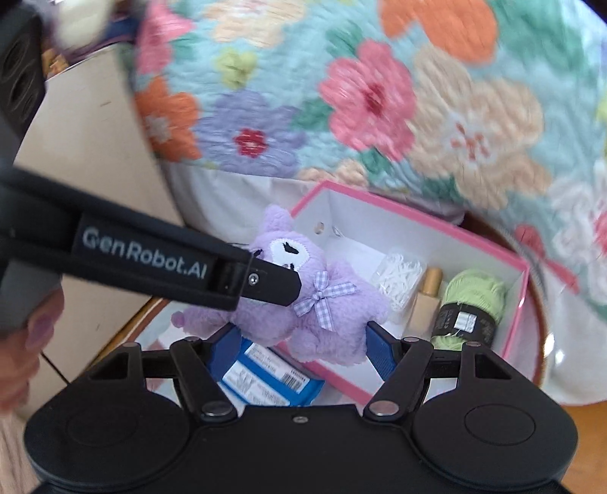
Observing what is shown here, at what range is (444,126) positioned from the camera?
0.22 metres

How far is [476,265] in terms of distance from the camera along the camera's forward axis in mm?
289

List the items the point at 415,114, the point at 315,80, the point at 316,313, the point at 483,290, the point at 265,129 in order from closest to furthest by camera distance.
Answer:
1. the point at 316,313
2. the point at 415,114
3. the point at 483,290
4. the point at 315,80
5. the point at 265,129

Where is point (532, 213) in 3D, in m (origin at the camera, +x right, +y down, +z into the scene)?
(0.222, -0.046, 0.199)

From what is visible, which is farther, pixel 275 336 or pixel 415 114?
pixel 415 114

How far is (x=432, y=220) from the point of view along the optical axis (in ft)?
0.96

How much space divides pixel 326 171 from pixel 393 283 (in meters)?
0.18

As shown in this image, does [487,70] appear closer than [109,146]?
Yes

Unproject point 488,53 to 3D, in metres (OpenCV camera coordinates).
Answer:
(0.141, -0.156, 0.132)

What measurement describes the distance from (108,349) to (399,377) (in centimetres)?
46.8

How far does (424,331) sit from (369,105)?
278 mm

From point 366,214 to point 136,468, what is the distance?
36.4 cm

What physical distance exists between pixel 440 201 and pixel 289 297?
27.2cm

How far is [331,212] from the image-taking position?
411 mm

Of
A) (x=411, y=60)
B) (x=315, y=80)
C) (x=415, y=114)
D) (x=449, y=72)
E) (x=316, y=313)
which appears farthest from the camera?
(x=315, y=80)

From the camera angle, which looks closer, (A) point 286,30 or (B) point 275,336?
(B) point 275,336

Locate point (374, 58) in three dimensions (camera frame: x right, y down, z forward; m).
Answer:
(0.083, -0.228, 0.249)

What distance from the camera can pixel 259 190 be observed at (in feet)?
1.38

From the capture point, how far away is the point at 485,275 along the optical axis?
27.9cm

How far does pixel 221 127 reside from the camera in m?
0.36

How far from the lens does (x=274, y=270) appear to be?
0.12 meters

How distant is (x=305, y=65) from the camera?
0.30m

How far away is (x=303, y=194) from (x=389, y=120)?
0.17 meters
